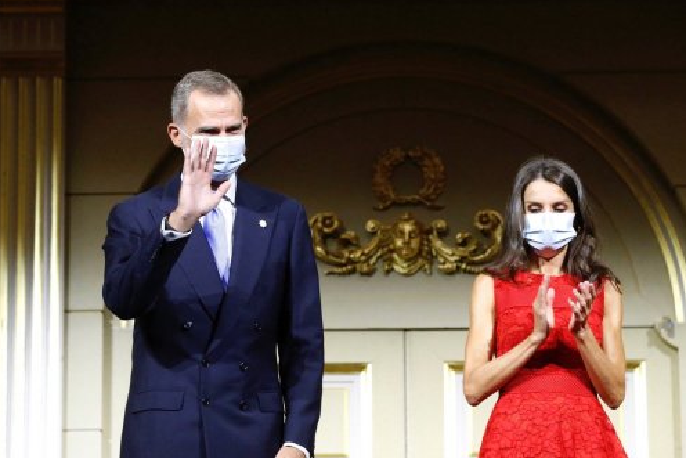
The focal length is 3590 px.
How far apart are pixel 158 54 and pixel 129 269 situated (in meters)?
4.87

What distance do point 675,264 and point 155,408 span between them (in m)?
4.85

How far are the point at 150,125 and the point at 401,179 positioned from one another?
871 mm

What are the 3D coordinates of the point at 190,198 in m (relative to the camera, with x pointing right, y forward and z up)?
(-0.30, 7.15, 0.06)

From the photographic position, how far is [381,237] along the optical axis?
39.7 ft

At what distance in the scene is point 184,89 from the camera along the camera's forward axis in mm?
7677

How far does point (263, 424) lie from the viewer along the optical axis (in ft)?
24.6

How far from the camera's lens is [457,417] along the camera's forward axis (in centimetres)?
1194

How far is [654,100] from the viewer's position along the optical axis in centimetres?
1202

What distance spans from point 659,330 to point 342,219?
1.13 m

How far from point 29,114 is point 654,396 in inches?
89.3

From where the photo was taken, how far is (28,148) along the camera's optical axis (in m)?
11.8

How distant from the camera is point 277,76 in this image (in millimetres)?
12205

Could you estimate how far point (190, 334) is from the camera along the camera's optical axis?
24.5 ft

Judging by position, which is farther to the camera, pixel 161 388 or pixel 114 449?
pixel 114 449

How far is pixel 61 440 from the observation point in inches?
458

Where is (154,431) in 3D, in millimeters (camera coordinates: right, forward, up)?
(-388, 7370, -415)

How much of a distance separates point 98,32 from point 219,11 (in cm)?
42

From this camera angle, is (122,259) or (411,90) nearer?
(122,259)

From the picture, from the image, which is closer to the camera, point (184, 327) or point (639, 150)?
point (184, 327)

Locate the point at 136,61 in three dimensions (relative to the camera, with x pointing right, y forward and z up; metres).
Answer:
(-0.70, 12.12, 0.57)
